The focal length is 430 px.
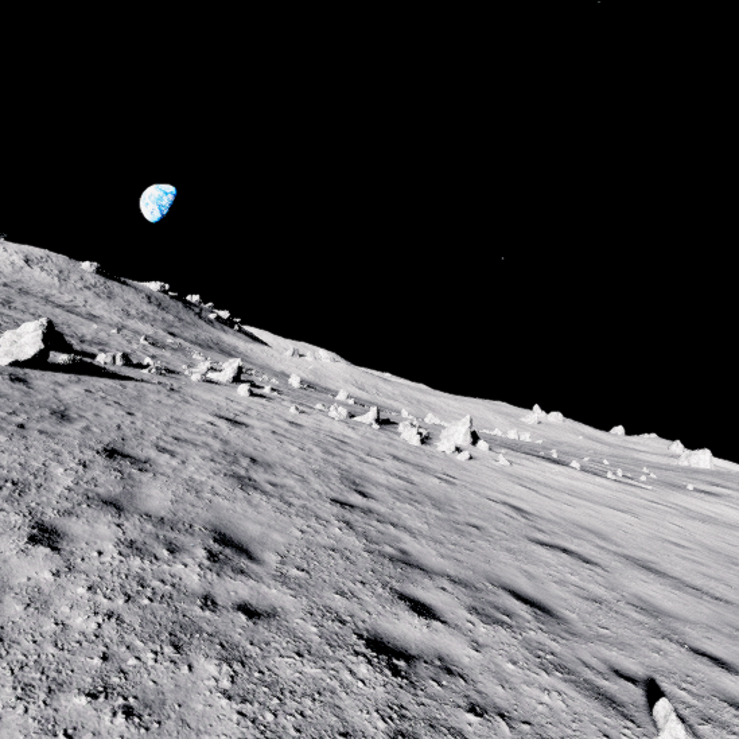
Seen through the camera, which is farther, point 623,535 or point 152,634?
point 623,535

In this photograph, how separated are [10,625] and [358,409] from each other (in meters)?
26.4

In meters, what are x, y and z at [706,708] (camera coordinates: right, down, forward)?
(3.49, 3.56, 4.47)

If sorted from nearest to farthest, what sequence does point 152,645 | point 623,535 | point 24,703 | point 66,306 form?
point 24,703
point 152,645
point 623,535
point 66,306

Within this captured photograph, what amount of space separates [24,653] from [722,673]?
24.4 feet

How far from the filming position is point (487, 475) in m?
14.6

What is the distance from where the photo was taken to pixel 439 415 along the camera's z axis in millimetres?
79361

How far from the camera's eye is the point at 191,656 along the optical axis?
10.3ft

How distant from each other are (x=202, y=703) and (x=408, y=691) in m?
1.68

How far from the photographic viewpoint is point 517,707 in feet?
12.0

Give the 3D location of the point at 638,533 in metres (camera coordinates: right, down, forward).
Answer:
(7.22, 4.50, 11.73)

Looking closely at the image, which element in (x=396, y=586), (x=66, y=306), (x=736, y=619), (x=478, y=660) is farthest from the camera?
(x=66, y=306)

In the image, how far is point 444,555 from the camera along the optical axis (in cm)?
677

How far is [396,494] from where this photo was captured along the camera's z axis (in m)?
9.58

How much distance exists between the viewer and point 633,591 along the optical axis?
7367mm

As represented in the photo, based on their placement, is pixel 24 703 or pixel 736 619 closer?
pixel 24 703

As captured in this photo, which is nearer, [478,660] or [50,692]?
[50,692]

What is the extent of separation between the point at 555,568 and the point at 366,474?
15.5 ft

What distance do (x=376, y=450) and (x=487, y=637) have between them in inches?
388

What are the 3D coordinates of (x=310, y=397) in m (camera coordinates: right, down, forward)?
(-4.38, 2.25, 31.16)

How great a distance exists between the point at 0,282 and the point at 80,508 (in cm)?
5990

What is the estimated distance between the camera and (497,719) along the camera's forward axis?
3.44 meters

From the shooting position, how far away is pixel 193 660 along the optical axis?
10.2 ft
